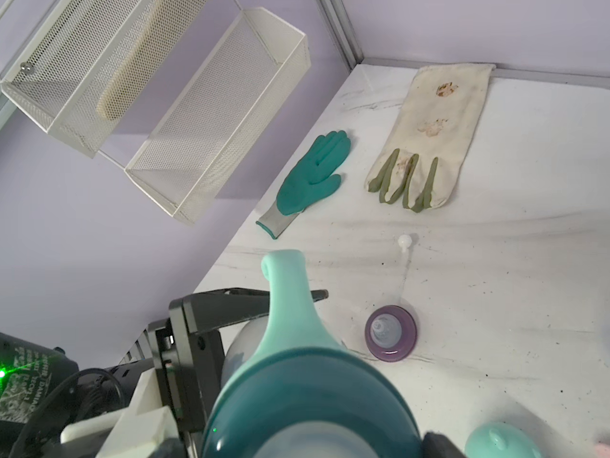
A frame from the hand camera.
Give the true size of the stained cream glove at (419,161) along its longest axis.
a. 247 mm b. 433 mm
a. 247 mm

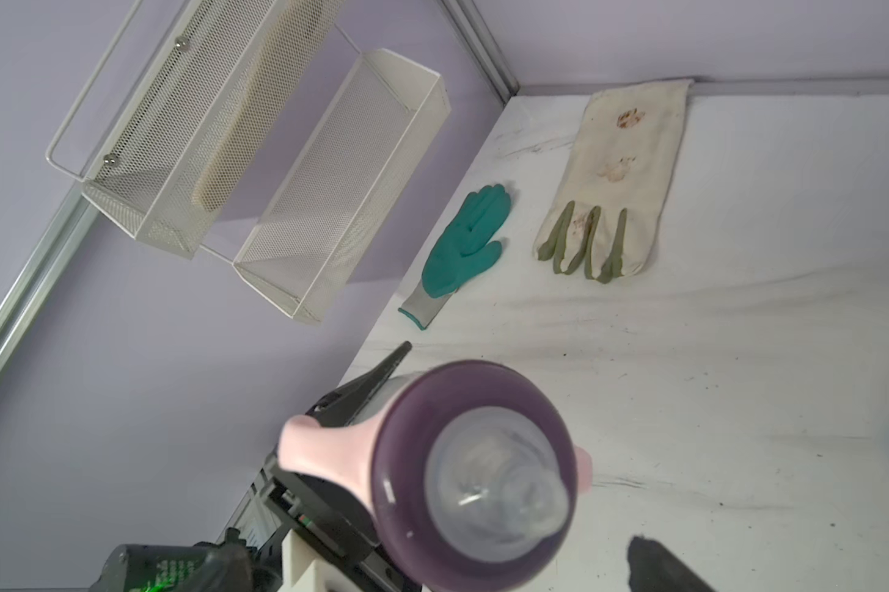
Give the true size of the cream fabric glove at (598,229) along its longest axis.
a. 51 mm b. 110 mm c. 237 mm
c. 237 mm

